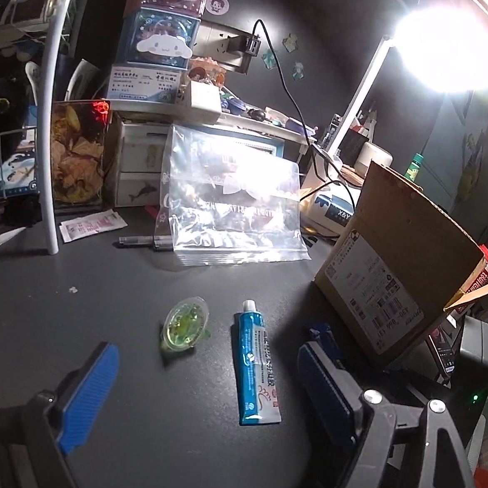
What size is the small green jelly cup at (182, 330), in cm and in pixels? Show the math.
Physical span: about 5.0 cm
Edges: (176, 353), (193, 297)
Span in pixels = sqrt((193 - 176)^2 + (353 - 297)^2) = 59 px
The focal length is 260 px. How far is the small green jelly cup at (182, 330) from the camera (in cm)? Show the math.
Distance = focal length * physical span / span in pixels = 260 * 5.0 / 59 = 22.0 cm
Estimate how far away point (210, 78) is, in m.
0.302
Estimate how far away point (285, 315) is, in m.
0.273
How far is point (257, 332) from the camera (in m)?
0.228
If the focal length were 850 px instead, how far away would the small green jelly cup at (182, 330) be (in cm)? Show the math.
Distance = focal length * physical span / span in pixels = 850 * 5.0 / 59 = 72.0 cm
